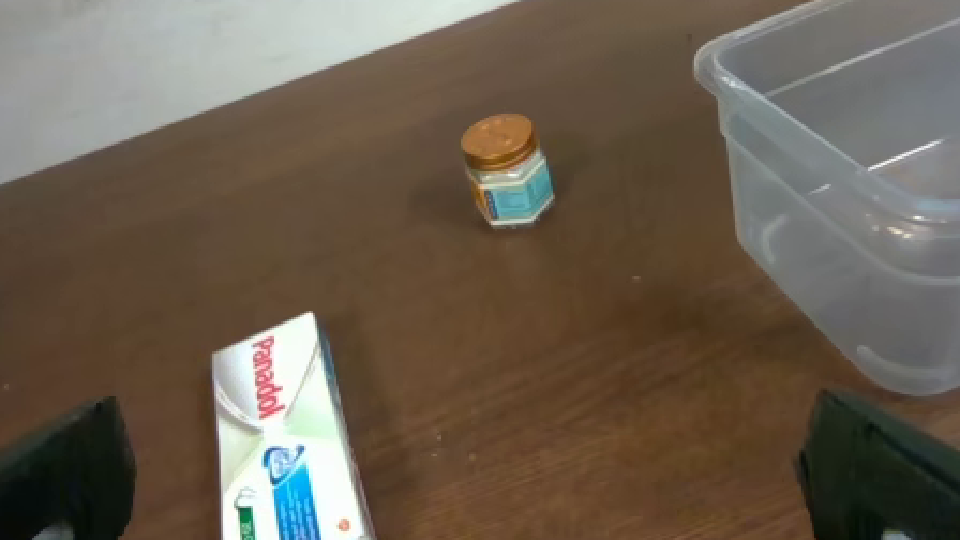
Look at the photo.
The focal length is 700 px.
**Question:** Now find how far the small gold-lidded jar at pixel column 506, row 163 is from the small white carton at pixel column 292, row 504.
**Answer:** around 18.7 centimeters

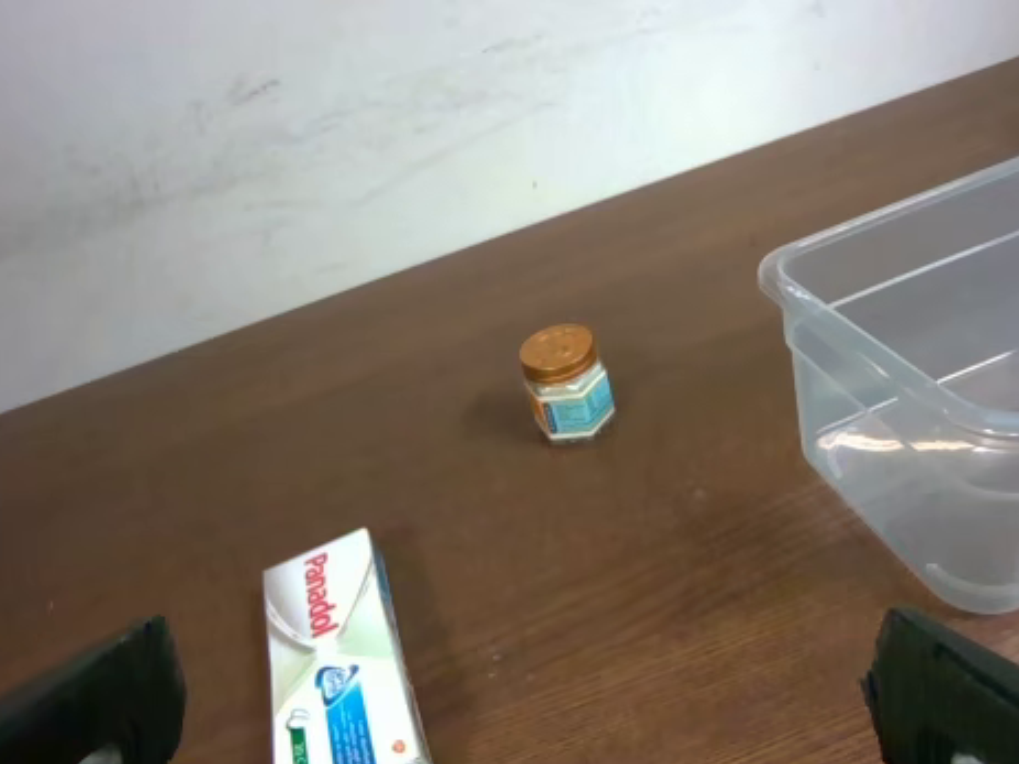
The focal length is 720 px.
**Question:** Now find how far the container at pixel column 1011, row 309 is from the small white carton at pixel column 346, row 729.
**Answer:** around 33.7 centimeters

